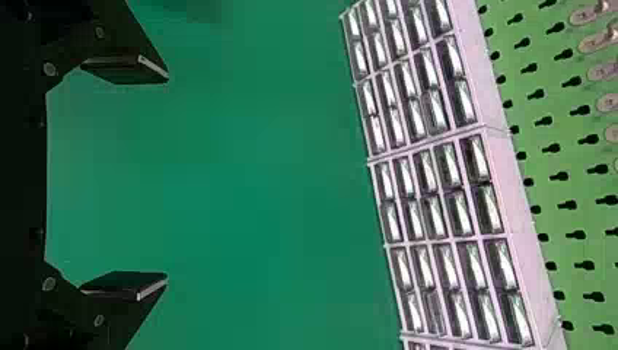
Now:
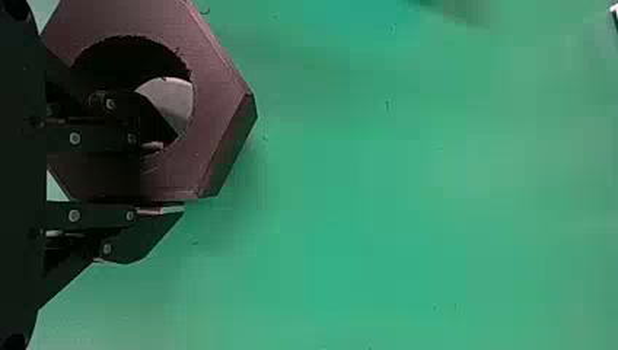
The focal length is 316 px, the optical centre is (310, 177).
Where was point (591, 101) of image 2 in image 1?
[312, 84]
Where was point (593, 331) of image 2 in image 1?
[301, 233]
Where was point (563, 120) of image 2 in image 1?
[288, 97]
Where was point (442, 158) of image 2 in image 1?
[176, 126]
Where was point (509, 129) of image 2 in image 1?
[239, 104]
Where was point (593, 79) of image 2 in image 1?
[316, 69]
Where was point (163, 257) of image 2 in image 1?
out of view
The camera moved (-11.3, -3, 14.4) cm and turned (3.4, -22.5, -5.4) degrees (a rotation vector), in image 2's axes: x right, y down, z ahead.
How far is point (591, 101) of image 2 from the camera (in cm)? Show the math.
Match in image 1: (312, 84)
Lens distortion: small
With the camera's turn undone = (312, 84) rotated by (-3.4, 22.5, 5.4) degrees = (451, 104)
Shift in x = 451 - 591 = -140 px
Pixels from centre = 451 - 310 = 141 px
Depth = (focal length * move right - pixels from centre * move ahead) / shift = (316 * (-11.3) - 141 * 14.4) / (-140) = (-3570.8 - 2030.4) / (-140) = -5601.2 / (-140) = 40.0 cm
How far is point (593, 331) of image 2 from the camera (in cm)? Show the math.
Match in image 1: (301, 233)
Lens distortion: small
With the camera's turn undone = (301, 233) rotated by (-3.4, 22.5, 5.4) degrees = (424, 262)
Shift in x = 424 - 593 = -169 px
Pixels from centre = 424 - 310 = 114 px
Depth = (focal length * move right - pixels from centre * move ahead) / shift = (316 * (-11.3) - 114 * 14.4) / (-169) = (-3570.8 - 1641.6) / (-169) = -5212.4 / (-169) = 30.8 cm
